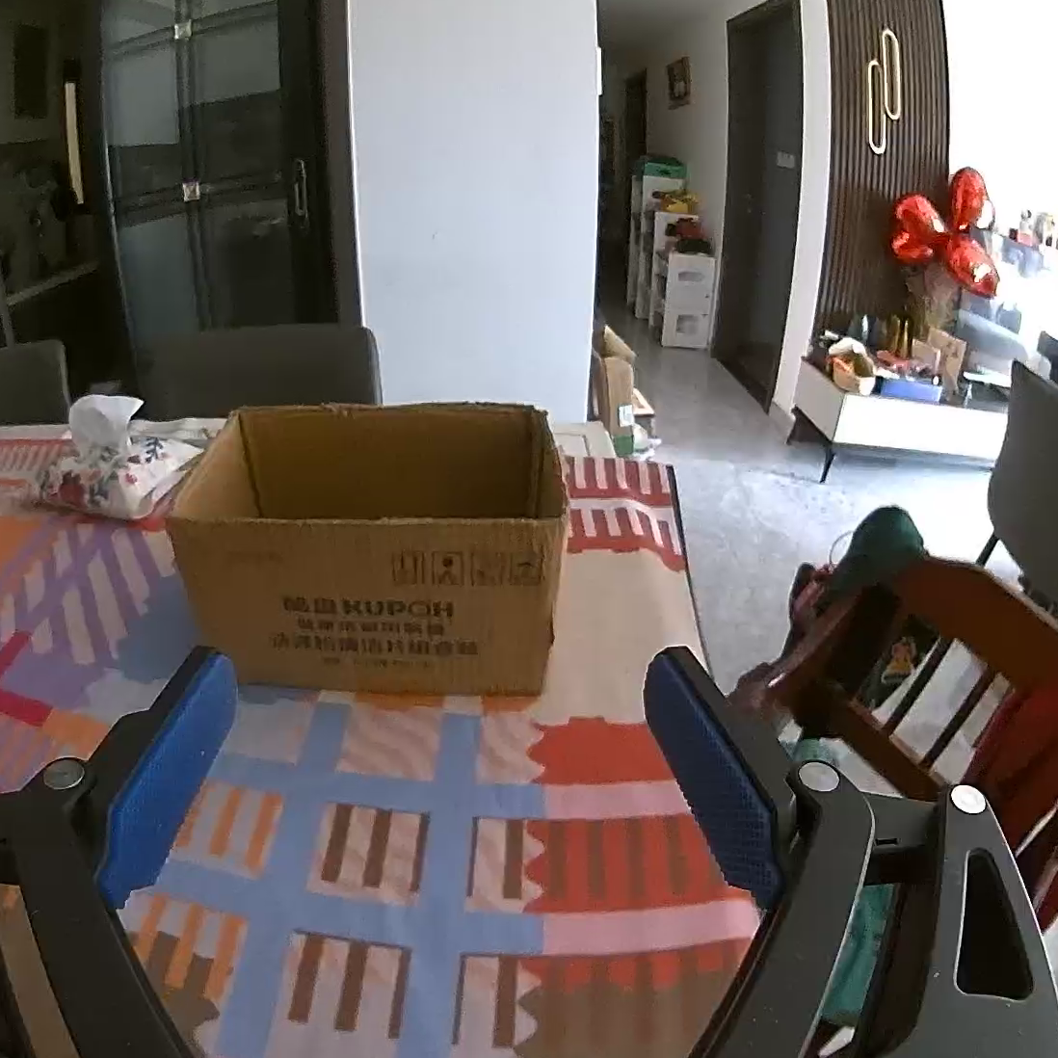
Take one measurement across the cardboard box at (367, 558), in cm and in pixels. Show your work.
Real size ≈ 20.1 cm
Edge pixels: (367, 407), (367, 690)
Size in pixels = 690 − 407 = 283 px
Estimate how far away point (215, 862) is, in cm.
27.1
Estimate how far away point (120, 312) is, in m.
1.62
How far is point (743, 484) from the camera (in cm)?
201.3
